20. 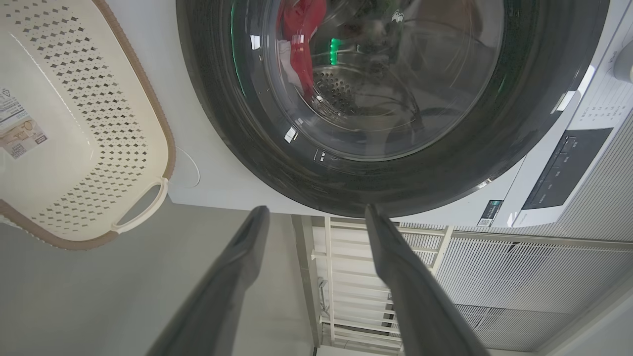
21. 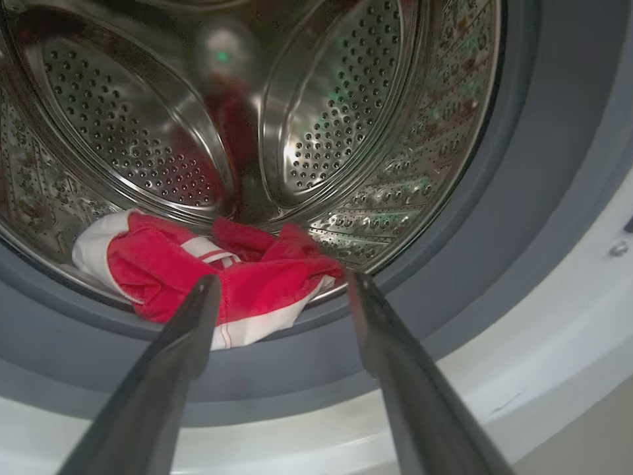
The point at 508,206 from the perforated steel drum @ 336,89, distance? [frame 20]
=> The distance from the point at 508,206 to the perforated steel drum @ 336,89 is 36.3 centimeters.
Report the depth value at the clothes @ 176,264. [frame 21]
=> The clothes @ 176,264 appear at a camera distance of 21.9 centimeters.
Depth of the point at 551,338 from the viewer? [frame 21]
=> The estimated depth of the point at 551,338 from the camera is 21.4 centimeters.
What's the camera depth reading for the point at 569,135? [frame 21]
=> The photo places the point at 569,135 at a depth of 13.4 centimeters.
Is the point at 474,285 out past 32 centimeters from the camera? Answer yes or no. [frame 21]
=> no
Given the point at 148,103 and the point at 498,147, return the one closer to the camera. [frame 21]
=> Between the point at 148,103 and the point at 498,147, the lens is nearest to the point at 498,147.
